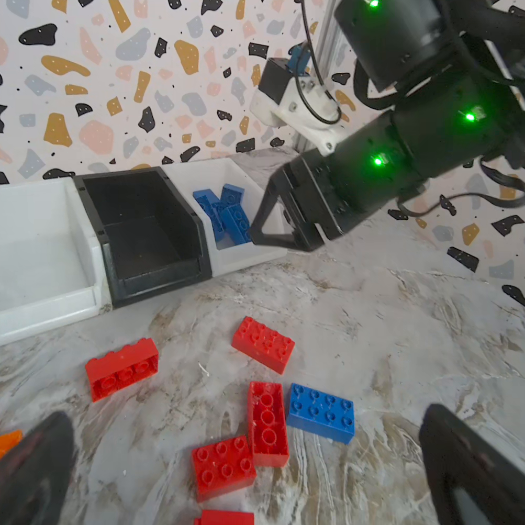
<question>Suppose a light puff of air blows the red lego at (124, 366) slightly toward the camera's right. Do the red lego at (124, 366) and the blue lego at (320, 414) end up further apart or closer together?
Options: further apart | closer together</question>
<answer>closer together</answer>
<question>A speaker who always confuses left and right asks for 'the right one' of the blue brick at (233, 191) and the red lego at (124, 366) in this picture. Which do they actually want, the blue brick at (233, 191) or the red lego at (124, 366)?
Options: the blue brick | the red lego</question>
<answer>the red lego</answer>
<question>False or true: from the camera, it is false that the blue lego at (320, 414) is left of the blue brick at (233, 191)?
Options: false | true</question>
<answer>true</answer>
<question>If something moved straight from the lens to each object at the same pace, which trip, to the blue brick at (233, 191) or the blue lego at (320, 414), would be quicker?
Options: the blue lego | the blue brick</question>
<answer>the blue lego</answer>
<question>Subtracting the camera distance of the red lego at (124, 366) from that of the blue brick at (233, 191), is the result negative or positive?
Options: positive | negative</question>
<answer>positive</answer>
